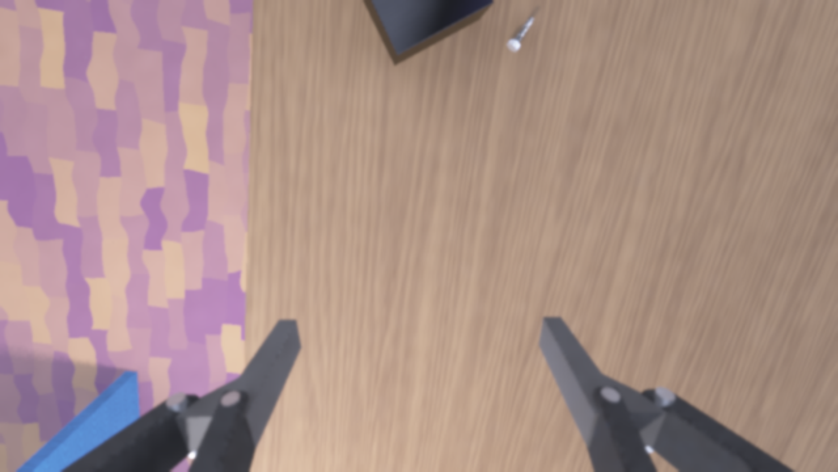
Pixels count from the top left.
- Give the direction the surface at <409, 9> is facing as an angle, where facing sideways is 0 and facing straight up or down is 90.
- 90°
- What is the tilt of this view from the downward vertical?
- 16°
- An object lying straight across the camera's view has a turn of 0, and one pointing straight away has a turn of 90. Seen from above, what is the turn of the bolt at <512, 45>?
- 55°
